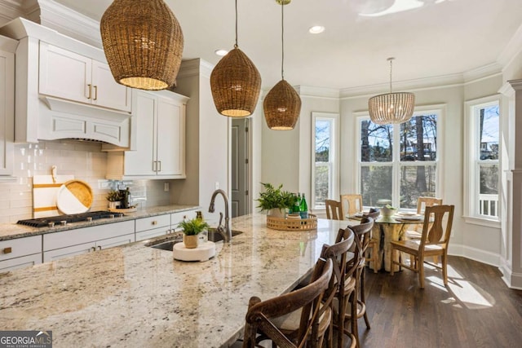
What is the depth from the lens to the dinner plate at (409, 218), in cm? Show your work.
Edges: (399, 218), (422, 218)
Actual span across the line of sight ≈ 31.7 cm
Apparent span = 422 − 399 = 23 px
Focal length ≈ 300 px
Depth = focal length × actual span ÷ apparent span = 300 × 31.7 ÷ 23 = 413.5 cm
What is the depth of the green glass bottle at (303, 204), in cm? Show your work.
Edges: (303, 193), (304, 218)
Actual span across the line of sight ≈ 22.9 cm
Apparent span = √((304 − 303)² + (218 − 193)²) = 25 px
Depth = focal length × actual span ÷ apparent span = 300 × 22.9 ÷ 25 = 274.8 cm
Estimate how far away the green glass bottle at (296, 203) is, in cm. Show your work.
Edges: (297, 193), (295, 213)
Actual span across the line of sight ≈ 18.0 cm
Apparent span = √((297 − 295)² + (213 − 193)²) = 20 px
Depth = focal length × actual span ÷ apparent span = 300 × 18.0 ÷ 20 = 270.0 cm
